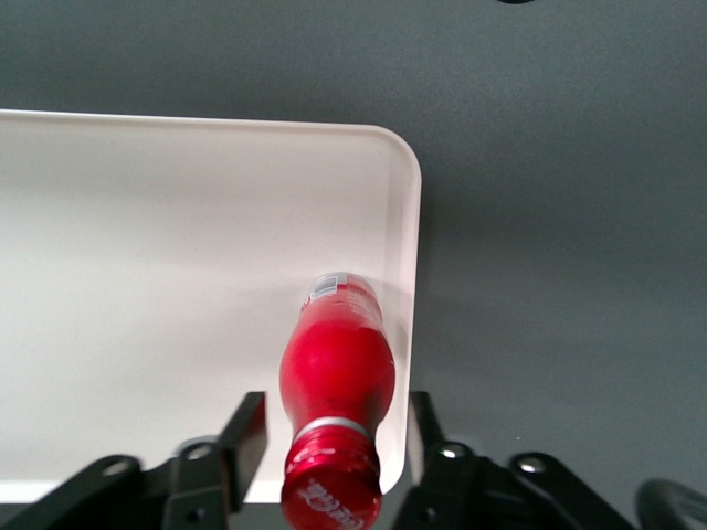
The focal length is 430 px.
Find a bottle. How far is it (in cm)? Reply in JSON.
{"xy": [337, 370], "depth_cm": 14.9}
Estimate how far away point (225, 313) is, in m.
0.256
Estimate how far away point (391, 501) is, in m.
0.282
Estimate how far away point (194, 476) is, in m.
0.096
